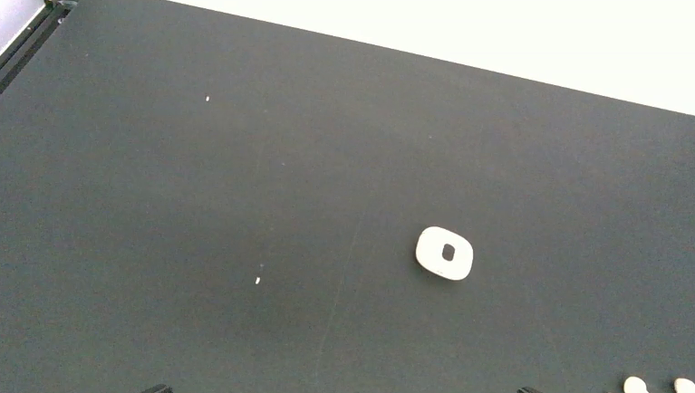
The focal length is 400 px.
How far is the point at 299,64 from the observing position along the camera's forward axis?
20.23 inches

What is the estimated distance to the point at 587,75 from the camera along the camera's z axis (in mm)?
632

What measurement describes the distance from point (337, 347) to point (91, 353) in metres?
0.18

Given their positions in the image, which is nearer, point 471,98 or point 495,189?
point 495,189

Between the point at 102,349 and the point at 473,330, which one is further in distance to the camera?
the point at 473,330

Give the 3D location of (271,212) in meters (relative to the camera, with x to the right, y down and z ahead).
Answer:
(-0.072, 0.015, 0.374)

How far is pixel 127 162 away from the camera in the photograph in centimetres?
37.0

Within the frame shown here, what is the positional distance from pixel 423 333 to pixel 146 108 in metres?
0.36

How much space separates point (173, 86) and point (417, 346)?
1.226 feet

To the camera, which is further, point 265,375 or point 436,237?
point 436,237

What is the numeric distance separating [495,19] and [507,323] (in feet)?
1.39

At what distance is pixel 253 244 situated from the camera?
0.35 metres

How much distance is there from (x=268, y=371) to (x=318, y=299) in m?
0.07

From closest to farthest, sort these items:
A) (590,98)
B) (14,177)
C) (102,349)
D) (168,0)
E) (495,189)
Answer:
(102,349) → (14,177) → (495,189) → (168,0) → (590,98)

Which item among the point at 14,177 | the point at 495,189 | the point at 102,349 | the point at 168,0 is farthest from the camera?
the point at 168,0

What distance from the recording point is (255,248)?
0.35 m

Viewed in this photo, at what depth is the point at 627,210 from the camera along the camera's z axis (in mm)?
494

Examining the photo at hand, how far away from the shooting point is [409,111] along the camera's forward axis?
19.97 inches

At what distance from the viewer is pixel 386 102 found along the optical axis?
20.03 inches

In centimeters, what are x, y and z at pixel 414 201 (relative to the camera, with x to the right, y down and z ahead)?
(7.1, 0.5, 42.2)

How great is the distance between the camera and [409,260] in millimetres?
378

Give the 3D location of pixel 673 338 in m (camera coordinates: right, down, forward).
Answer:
(0.327, 0.142, 0.395)

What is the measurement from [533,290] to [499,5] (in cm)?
38.9
